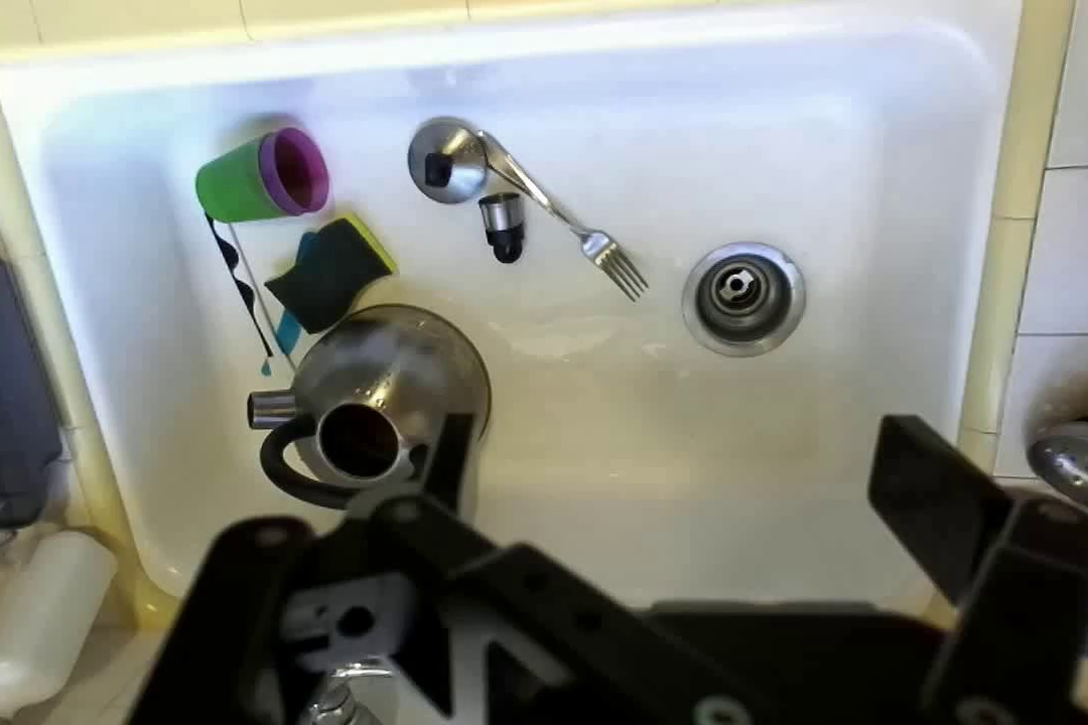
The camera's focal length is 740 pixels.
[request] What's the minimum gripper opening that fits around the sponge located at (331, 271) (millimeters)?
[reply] 76 millimeters.
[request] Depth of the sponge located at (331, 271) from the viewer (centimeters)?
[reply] 72 centimeters.
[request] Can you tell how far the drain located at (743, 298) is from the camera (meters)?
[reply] 0.70 meters.
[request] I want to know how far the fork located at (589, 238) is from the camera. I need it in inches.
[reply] 27 inches.
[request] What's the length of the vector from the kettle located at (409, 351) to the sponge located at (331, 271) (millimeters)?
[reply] 119 millimeters.
